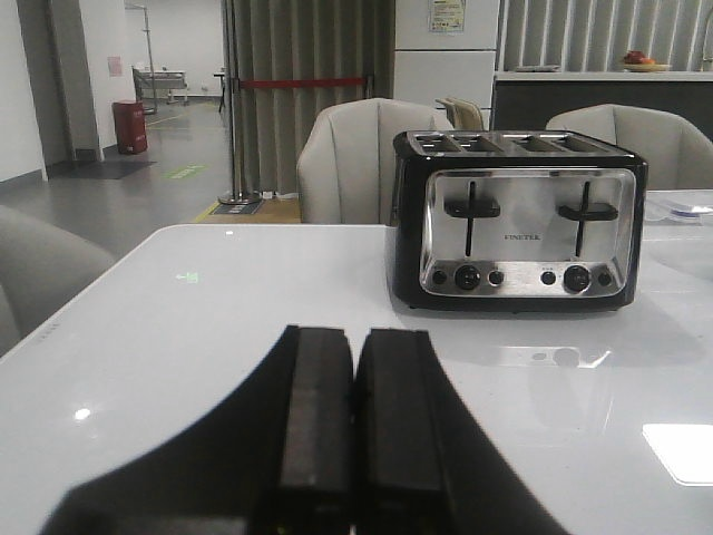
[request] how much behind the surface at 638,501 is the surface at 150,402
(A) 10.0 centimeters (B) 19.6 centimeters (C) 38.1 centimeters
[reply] A
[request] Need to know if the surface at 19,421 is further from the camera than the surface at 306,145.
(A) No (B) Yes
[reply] A
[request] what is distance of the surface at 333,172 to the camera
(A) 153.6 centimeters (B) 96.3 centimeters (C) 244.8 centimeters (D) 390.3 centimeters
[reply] A
